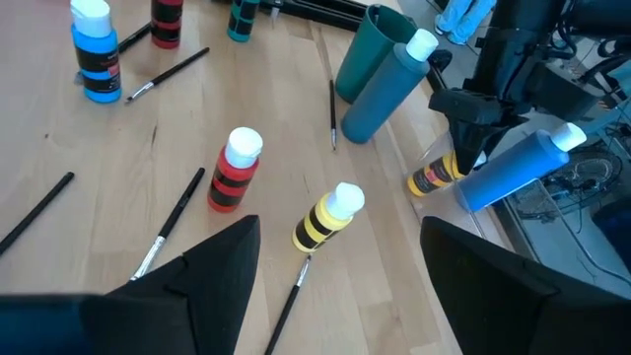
* **the red-and-black bottle seen at (233,176) fingertip range:** 0.18 metres
* **distance from fingertips to the yellow bottle seen at (325,222):** 0.17 metres
* **closer to gripper tips (the blue bottle seen at (520,168), the yellow-and-black paint bottle seen at (432,178)):** The yellow-and-black paint bottle
